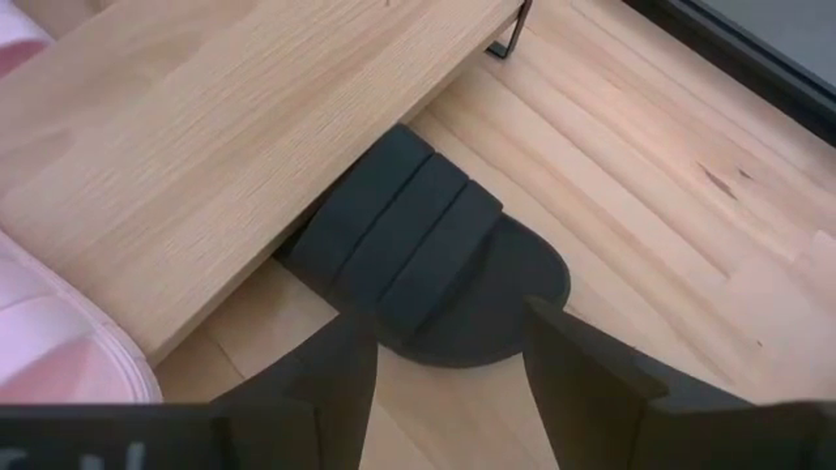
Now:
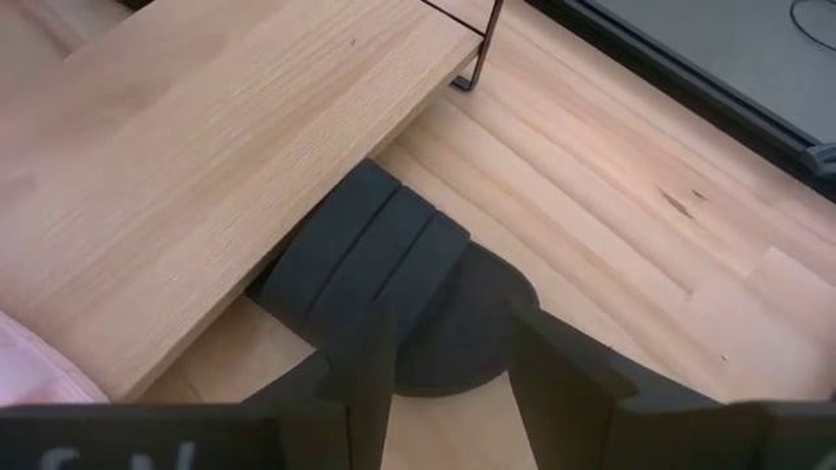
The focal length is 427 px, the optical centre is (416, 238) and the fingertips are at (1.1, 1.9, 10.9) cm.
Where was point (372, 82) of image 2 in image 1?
[407, 45]
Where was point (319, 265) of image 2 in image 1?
[349, 229]
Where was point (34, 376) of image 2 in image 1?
[73, 326]
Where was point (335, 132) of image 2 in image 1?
[367, 96]
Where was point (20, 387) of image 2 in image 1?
[61, 335]
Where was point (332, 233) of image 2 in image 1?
[363, 197]
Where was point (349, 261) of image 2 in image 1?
[379, 227]
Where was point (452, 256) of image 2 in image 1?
[484, 226]
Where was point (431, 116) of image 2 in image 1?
[464, 84]
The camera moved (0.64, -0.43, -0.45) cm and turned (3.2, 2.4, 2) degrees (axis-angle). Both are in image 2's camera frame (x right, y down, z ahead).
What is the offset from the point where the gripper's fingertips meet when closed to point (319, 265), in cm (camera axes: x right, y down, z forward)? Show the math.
Match in image 1: (349, 229)
Lens distortion: small
With the camera's turn undone = (349, 229) rotated by (-3.2, -2.4, -2) degrees = (331, 256)
Disparity in x = 331 - 319 = 12 px
Pixels from centre = 331 - 416 = -85 px
Depth = (focal length * move right - pixels from centre * move ahead) / disparity = (427 * 0.64 - (-85) * (-0.45)) / 12 = (273.28 - 38.25) / 12 = 235.03 / 12 = 19.6 cm
Right of the camera = (x - centre x) * depth / focal length = (319 - 416) * 19.6 / 427 = -4.5 cm
Down from the camera = (y - centre y) * depth / focal length = (265 - 238) * 19.6 / 427 = 1.2 cm
Offset = (right, down, depth) - fingertips = (-4.5, 1.2, 19.6) - (1.1, 1.9, 10.9) = (-5.6, -0.7, 8.7) cm
Is that point where the fingertips would close? no
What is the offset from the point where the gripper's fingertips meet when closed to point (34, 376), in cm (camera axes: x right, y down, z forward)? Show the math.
Match in image 1: (73, 326)
Lens distortion: small
With the camera's turn undone = (73, 326) rotated by (-3.2, -2.4, -2) degrees = (41, 368)
Disparity in y = 368 - 376 = -8 px, too small to triangulate
Depth by eye ~ 17.8 cm
Right of the camera ~ -16.2 cm
Down from the camera ~ 5.9 cm
Offset = (right, down, depth) - fingertips = (-16.2, 5.9, 17.8) - (1.1, 1.9, 10.9) = (-17.3, 4.0, 6.9) cm
Is that point where the fingertips would close? no
